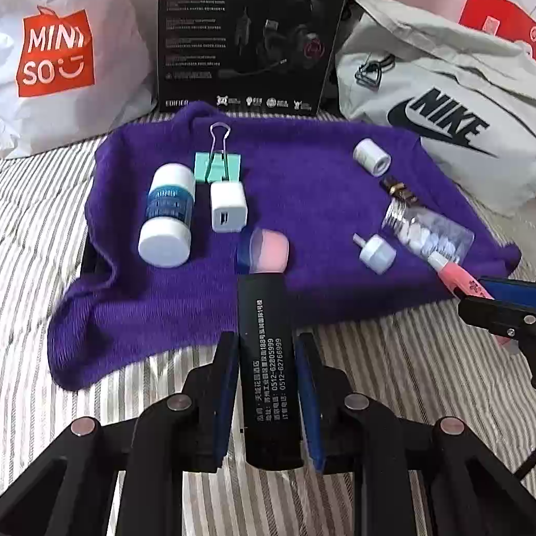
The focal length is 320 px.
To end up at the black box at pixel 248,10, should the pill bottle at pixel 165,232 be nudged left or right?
right
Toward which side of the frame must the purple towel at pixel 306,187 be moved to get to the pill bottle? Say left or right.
left
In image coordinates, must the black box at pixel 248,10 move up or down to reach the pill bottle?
down
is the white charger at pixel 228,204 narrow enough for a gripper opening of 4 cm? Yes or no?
yes
